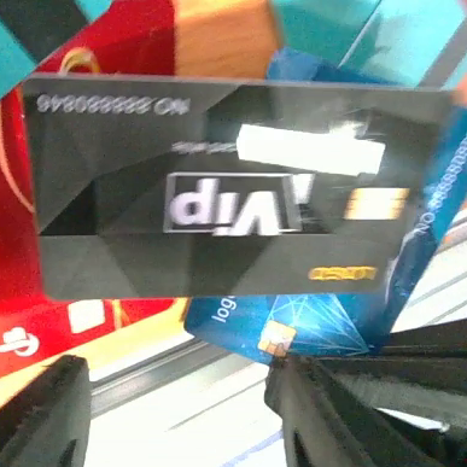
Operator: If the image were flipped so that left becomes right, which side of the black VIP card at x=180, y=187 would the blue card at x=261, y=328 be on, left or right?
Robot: left
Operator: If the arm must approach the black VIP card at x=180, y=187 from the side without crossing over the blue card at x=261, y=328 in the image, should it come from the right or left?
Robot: left
